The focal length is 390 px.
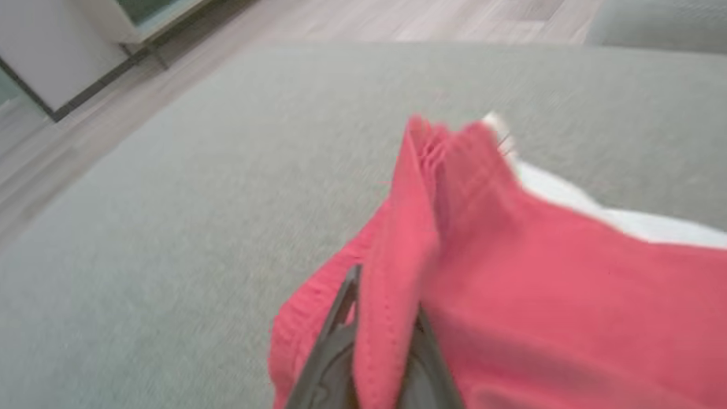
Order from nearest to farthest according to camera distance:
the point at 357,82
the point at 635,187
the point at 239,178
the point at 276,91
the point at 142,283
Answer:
1. the point at 635,187
2. the point at 142,283
3. the point at 239,178
4. the point at 357,82
5. the point at 276,91

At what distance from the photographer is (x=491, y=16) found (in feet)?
3.83

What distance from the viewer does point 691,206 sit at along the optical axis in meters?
0.16

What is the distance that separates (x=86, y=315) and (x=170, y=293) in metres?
0.08

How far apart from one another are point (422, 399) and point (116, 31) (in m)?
2.13

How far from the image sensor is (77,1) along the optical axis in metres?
1.72

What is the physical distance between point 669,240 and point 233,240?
0.23 m

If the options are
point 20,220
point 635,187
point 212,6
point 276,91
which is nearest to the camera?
point 635,187

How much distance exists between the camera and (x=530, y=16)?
3.612ft

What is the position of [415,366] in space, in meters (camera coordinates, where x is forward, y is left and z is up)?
(0.068, -0.009, -0.029)

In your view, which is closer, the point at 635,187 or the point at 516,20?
the point at 635,187

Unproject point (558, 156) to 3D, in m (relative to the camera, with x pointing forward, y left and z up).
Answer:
(0.211, -0.106, 0.026)

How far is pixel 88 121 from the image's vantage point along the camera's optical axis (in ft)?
5.54

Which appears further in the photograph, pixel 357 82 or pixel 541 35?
pixel 541 35

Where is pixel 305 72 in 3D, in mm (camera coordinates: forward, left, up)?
(413, 60, 134)

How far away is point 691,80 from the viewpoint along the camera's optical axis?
0.765ft

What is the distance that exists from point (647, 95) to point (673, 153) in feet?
0.19

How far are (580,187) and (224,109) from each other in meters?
0.35

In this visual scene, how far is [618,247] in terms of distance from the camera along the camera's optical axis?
14.8 cm

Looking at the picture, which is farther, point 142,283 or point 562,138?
point 142,283

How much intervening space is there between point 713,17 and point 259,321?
46.0 centimetres

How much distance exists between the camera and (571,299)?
13.4cm

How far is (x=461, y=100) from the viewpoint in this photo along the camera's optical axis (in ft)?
0.93
